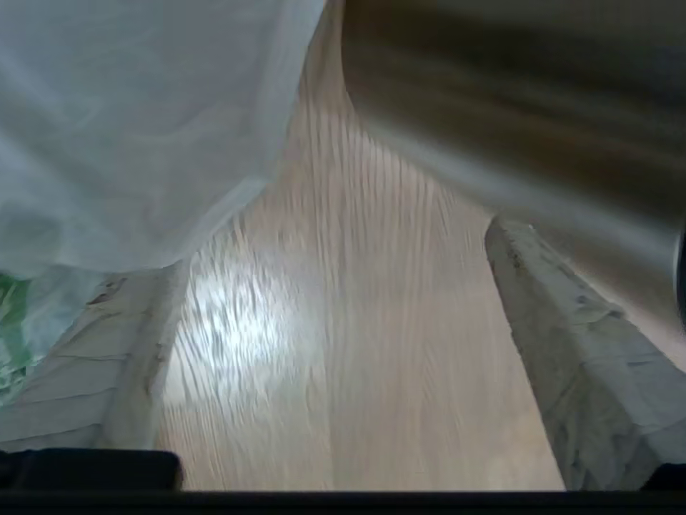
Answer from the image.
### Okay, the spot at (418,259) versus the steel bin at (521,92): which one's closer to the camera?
The steel bin at (521,92)

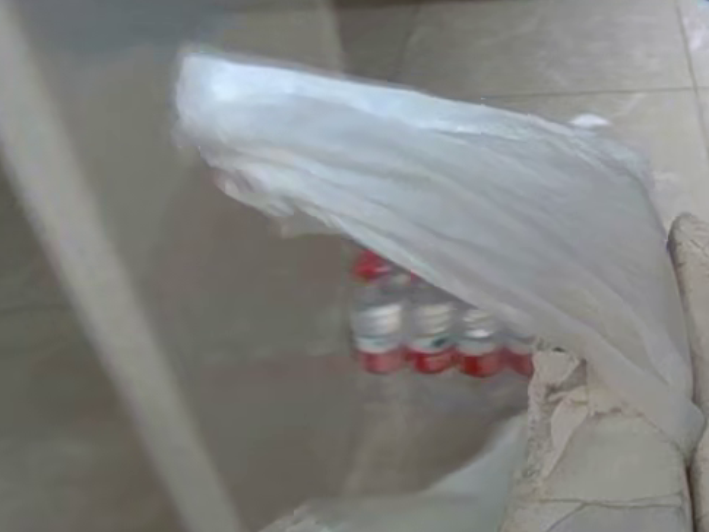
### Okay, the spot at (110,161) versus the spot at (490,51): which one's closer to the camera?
The spot at (110,161)

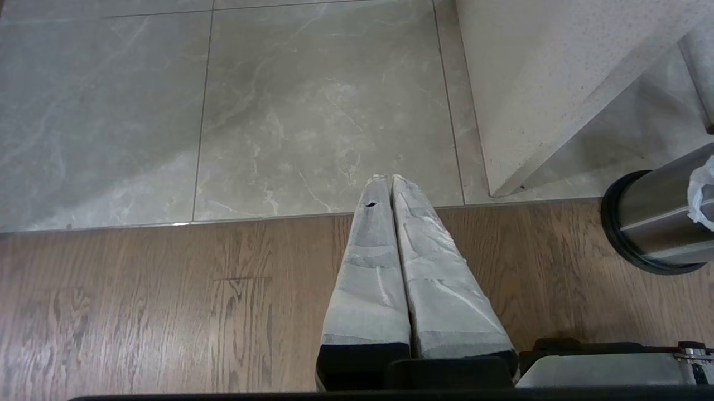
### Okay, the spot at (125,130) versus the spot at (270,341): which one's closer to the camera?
The spot at (270,341)

